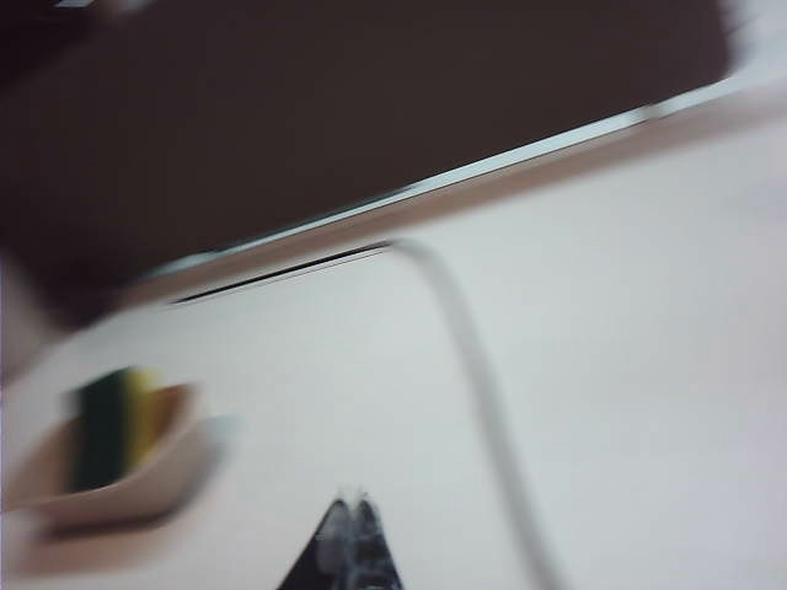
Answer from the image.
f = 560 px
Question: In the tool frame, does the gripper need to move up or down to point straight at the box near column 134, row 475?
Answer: down

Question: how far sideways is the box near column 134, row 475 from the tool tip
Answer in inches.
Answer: 6.8 inches to the left

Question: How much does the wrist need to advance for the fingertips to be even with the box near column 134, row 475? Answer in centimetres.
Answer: ~19.1 centimetres

